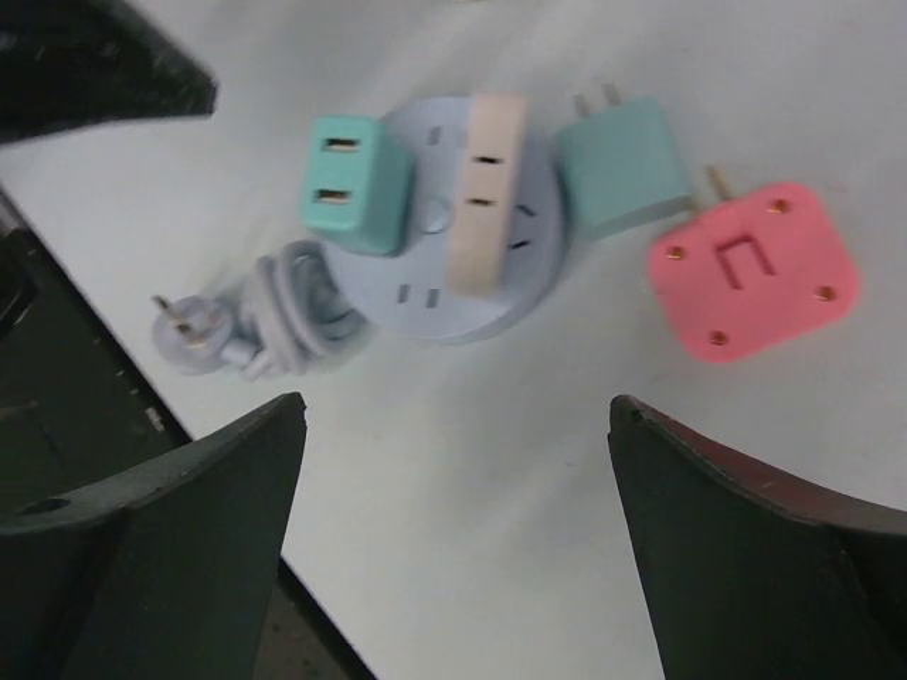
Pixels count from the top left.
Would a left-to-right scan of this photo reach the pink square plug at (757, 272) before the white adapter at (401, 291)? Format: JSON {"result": "no"}
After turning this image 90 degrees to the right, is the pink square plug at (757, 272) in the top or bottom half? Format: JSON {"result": "bottom"}
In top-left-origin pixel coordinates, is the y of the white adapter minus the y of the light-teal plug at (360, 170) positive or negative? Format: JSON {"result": "positive"}
